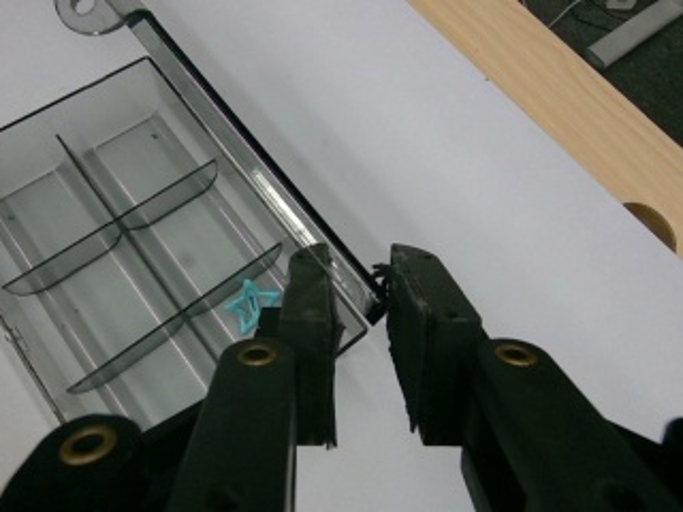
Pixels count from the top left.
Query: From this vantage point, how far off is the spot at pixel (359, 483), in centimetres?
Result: 22.7 cm
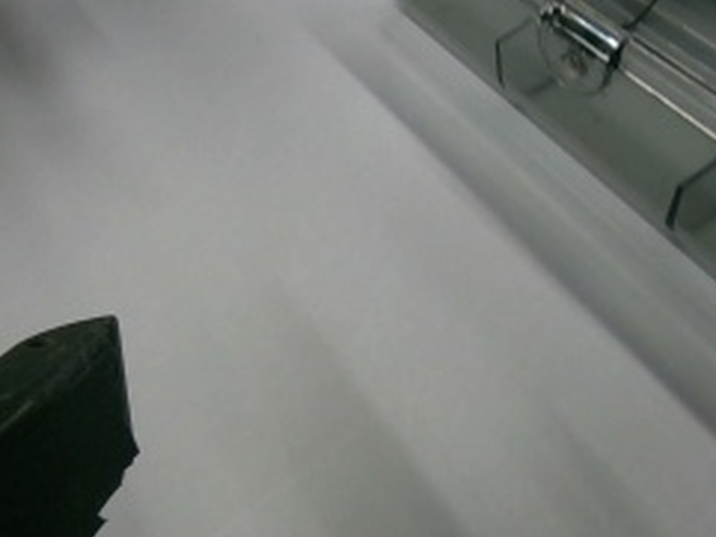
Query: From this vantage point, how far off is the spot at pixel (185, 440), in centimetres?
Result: 15.5 cm
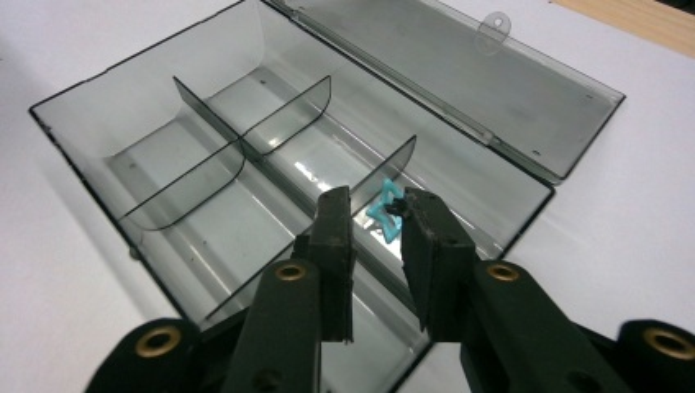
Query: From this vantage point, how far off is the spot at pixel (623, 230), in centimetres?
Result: 17.0 cm
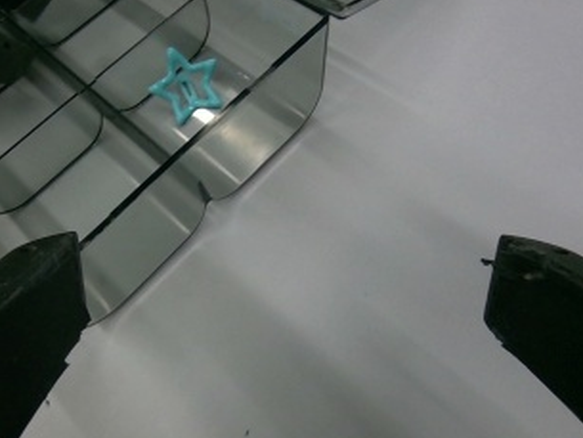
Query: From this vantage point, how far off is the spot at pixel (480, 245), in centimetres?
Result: 14.4 cm
